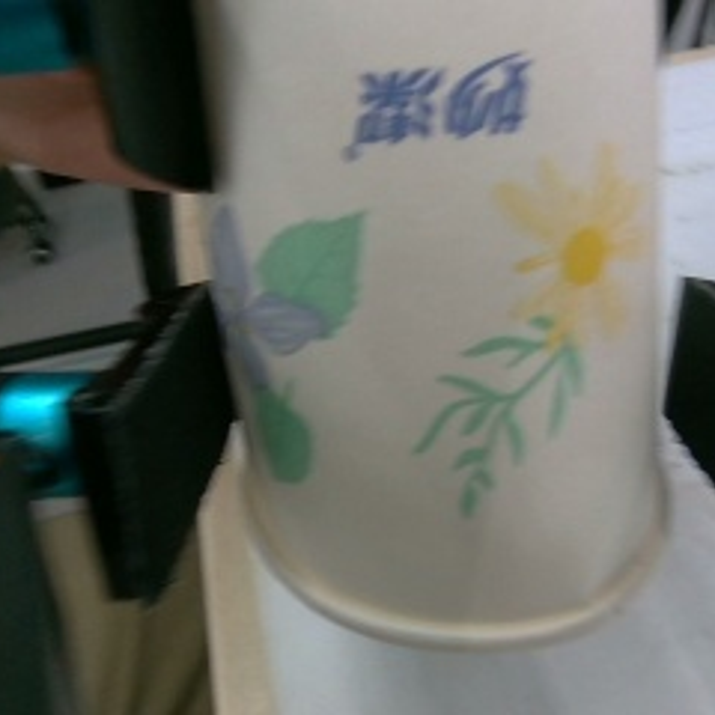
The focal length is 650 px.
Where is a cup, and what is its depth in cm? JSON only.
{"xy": [439, 299], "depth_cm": 7.4}
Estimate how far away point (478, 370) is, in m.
0.077
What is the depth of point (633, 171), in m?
0.074
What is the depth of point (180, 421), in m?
0.088
